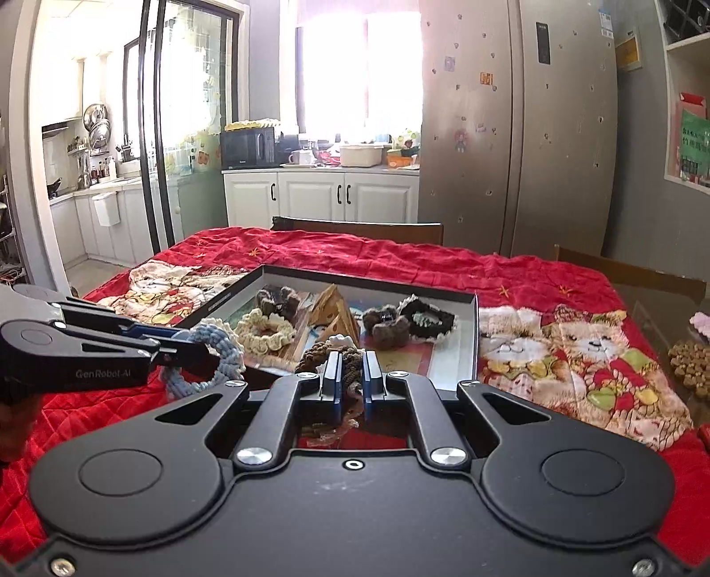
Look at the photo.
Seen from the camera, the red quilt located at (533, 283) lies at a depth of 51 cm.
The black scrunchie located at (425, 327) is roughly 6 cm across.
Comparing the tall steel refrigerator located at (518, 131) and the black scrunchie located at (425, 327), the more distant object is the tall steel refrigerator.
